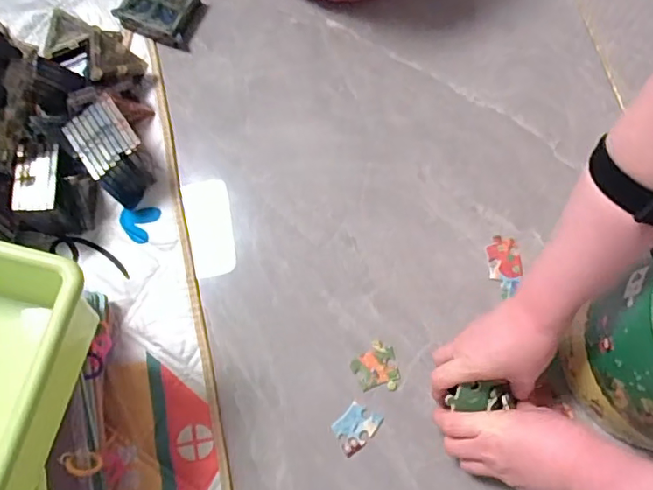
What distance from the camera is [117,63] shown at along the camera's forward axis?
599 mm

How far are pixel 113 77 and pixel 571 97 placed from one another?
1.723ft

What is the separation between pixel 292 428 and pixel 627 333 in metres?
0.309

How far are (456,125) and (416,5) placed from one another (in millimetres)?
175

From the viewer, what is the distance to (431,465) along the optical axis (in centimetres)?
51.2

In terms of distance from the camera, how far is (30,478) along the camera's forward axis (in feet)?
1.369

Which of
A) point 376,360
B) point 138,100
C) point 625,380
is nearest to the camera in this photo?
point 625,380

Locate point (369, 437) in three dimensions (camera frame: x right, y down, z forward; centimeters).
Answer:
(4.2, 18.9, 52.1)

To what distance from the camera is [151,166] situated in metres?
0.606

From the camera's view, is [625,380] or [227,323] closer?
[625,380]

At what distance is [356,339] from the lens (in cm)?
54.5

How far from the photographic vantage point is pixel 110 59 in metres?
0.599

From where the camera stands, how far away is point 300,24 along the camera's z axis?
0.667 metres

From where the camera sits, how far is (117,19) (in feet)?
2.161

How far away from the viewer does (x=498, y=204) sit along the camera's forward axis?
58.7 cm

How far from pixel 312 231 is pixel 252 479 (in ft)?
0.854

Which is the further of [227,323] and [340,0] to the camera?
[340,0]

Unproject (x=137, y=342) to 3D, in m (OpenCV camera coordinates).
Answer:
(-0.195, 0.101, 0.549)

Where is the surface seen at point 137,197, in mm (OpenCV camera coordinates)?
(-212, -54, 595)

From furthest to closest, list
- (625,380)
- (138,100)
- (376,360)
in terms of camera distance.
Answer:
(138,100) > (376,360) > (625,380)

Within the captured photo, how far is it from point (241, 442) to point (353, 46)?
1.555ft

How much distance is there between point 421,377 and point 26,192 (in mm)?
447

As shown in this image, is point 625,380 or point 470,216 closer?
point 625,380
